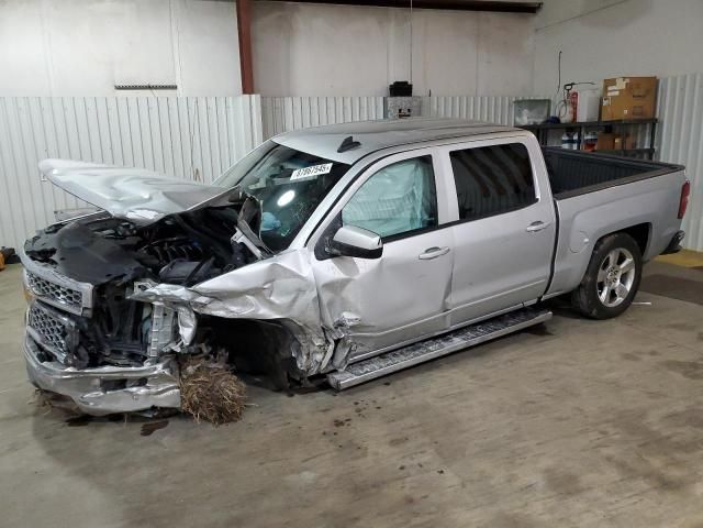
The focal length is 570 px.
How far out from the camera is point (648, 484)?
2928 mm

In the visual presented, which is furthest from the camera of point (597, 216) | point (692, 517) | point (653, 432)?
point (597, 216)

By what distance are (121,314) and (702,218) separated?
745 centimetres

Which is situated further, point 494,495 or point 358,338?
point 358,338

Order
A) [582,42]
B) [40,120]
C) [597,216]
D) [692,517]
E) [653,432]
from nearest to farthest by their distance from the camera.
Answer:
[692,517] → [653,432] → [597,216] → [40,120] → [582,42]

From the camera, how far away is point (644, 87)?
7.93 meters

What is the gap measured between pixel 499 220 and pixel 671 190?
2.11m

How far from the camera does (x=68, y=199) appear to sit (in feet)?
27.0

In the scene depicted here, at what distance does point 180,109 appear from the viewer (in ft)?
27.7

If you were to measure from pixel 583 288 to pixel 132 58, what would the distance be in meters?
6.99

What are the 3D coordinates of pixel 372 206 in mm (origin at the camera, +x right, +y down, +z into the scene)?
(142, -383, 3762)

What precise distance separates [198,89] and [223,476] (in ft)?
23.1

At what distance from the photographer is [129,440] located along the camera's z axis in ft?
11.3

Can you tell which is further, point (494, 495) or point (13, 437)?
point (13, 437)

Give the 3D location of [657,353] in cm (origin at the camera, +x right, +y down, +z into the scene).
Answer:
(243, 71, 450)

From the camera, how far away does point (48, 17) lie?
7.78 m

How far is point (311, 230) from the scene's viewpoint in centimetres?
350

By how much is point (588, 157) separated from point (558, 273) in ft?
5.89

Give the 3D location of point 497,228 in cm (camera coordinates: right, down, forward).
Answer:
(107, -26, 415)

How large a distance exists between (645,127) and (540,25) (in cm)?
337

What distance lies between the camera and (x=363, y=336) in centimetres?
374

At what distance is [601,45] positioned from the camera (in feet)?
29.9

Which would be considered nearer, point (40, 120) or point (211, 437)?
point (211, 437)
